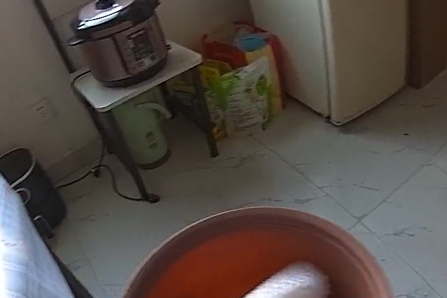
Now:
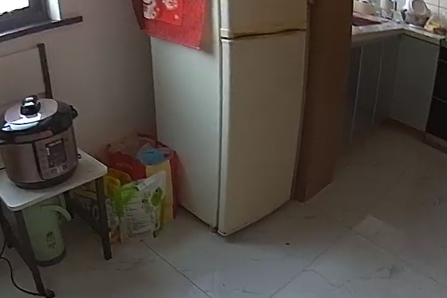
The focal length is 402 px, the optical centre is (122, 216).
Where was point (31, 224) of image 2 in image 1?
[125, 124]
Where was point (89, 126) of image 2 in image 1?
[178, 18]
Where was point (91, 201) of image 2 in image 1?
[190, 95]
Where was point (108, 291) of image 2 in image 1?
[216, 190]
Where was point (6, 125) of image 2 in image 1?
[82, 24]
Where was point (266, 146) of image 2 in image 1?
[372, 23]
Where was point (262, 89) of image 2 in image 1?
out of view
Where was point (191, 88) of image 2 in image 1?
out of view
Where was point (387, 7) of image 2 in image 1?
out of view
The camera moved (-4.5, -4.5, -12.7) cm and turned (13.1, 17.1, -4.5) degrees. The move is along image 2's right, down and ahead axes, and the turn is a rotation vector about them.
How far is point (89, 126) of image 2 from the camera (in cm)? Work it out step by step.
Match in image 1: (178, 18)
Lens distortion: too large to triangulate
Depth by eye: about 178.7 cm
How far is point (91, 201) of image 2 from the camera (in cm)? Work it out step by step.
Match in image 1: (190, 95)
Lens distortion: too large to triangulate
Depth by eye: about 166.7 cm
